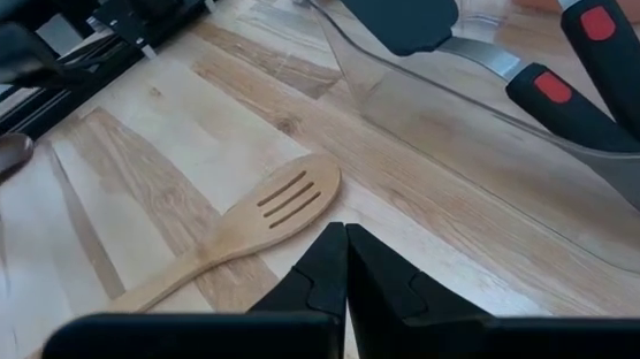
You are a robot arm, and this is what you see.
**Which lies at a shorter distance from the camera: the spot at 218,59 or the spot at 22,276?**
the spot at 22,276

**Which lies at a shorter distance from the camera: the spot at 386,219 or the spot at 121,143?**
the spot at 386,219

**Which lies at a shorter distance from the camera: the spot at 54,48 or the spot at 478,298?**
the spot at 478,298

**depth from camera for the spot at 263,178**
0.307 m

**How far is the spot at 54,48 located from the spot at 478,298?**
0.814 m

